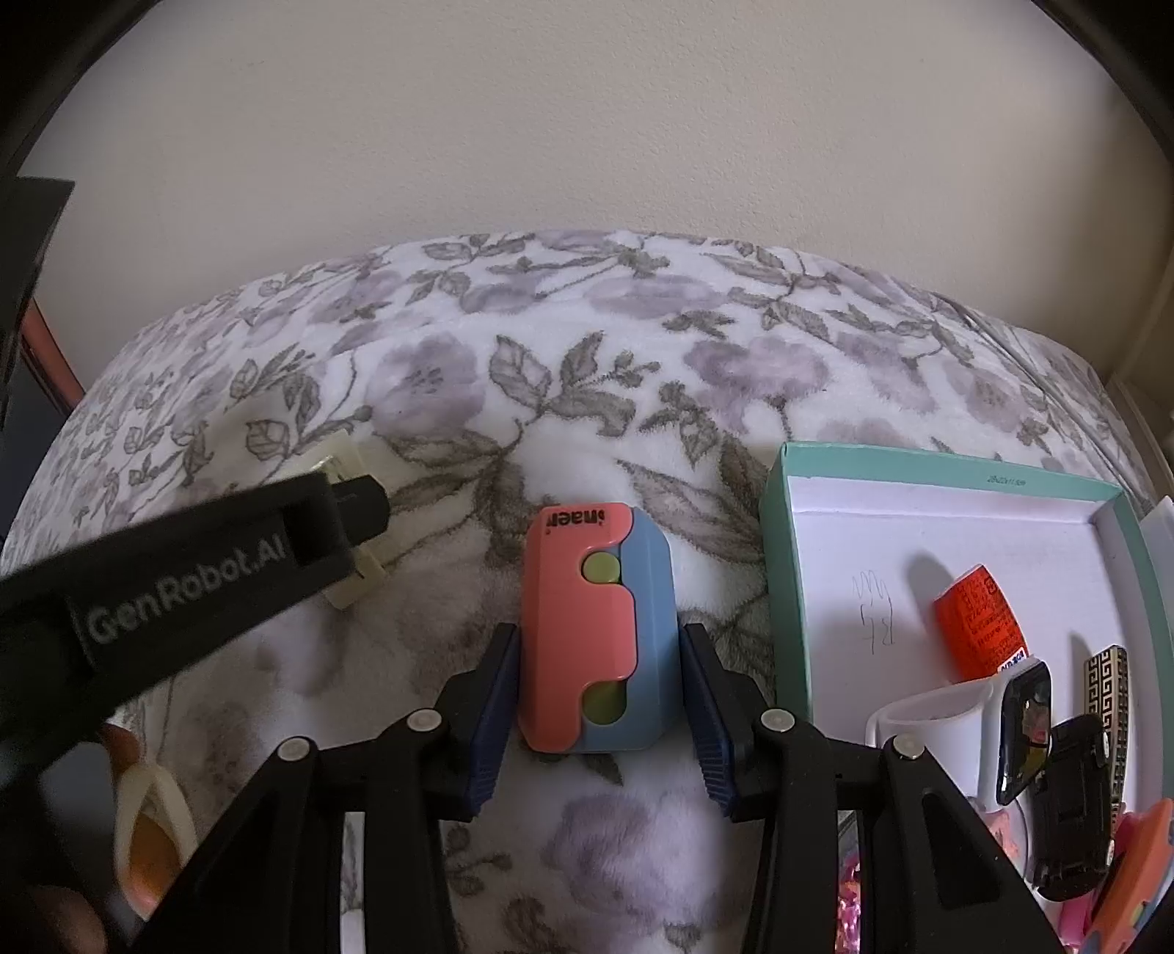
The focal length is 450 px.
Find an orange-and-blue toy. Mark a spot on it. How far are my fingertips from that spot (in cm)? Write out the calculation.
Where the fingertips would meet: pixel (599, 642), depth ≈ 12.9 cm
Orange-and-blue toy: pixel (601, 657), depth ≈ 10.6 cm
Ahead = object depth − fingertip depth = 10.6 − 12.9 = -2.3 cm
Right of the fingertips ≈ 0.0 cm
Down from the fingertips ≈ -0.3 cm
Total distance = √(ahead² + right² + down²) = √((-2.3)² + 0.0² + (-0.3)²) = 2.3 cm
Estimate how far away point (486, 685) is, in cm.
8.9
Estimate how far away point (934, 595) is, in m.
0.126
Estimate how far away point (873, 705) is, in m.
0.110
